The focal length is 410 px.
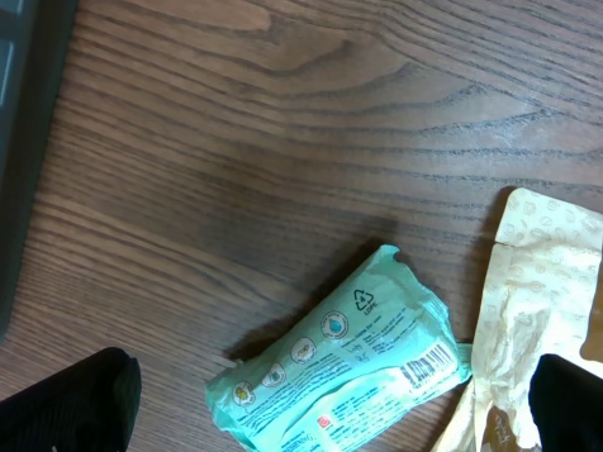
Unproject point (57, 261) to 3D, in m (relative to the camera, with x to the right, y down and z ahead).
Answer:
(-0.137, 0.020, 0.240)

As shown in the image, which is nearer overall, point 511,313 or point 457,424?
point 511,313

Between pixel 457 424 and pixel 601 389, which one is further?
pixel 457 424

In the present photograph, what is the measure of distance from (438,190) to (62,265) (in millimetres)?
210

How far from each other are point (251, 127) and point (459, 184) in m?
0.106

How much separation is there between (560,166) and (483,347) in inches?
3.65

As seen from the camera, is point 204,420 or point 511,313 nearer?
point 511,313

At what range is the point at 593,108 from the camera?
0.582 feet

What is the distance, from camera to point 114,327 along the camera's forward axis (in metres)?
0.243

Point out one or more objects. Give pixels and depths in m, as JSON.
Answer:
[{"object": "tan pouch", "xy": [569, 290], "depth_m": 0.166}, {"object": "teal packet", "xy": [340, 366], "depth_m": 0.195}, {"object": "wooden table", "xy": [304, 113], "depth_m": 0.201}]

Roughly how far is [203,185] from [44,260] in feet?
0.346

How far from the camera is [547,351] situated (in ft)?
0.541

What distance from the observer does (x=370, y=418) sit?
203 mm

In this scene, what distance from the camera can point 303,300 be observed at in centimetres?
22.0

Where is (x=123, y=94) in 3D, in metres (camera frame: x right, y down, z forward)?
(-0.090, -0.067, 0.214)

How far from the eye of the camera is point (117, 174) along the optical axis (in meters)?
0.224

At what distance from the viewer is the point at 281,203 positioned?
8.33 inches

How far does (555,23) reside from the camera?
6.85 inches
